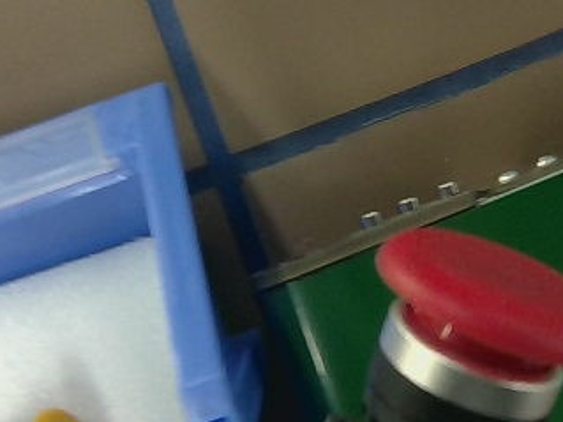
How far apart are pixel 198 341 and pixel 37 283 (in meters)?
0.126

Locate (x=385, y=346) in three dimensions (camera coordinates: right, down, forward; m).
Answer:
(0.018, 0.023, 0.137)

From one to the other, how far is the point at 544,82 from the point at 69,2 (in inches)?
7.77

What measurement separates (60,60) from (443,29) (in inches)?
6.16

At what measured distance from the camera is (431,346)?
0.427ft

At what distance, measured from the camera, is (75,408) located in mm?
329

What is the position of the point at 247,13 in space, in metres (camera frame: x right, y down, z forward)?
(-0.014, -0.081, 0.334)

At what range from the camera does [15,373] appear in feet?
1.080

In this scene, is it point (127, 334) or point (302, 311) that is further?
point (127, 334)

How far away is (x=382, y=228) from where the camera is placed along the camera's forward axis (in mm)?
313

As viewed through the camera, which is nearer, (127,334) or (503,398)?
(503,398)

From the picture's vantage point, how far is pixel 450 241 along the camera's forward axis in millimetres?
152

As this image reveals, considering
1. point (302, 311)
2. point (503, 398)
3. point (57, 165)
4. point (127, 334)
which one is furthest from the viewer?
point (127, 334)

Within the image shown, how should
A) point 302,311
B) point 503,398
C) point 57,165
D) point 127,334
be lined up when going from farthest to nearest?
point 127,334 → point 302,311 → point 57,165 → point 503,398

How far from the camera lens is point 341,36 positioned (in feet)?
1.099

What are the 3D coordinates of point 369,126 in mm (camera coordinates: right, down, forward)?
(37, -35, 337)

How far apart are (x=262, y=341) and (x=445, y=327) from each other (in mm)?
187

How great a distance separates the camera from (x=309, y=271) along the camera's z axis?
28.3cm

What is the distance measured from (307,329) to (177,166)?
0.075 m

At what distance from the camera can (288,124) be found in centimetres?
33.7

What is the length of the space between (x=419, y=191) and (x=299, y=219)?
0.168ft

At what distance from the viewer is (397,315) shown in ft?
0.455

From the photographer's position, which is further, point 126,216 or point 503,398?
point 126,216
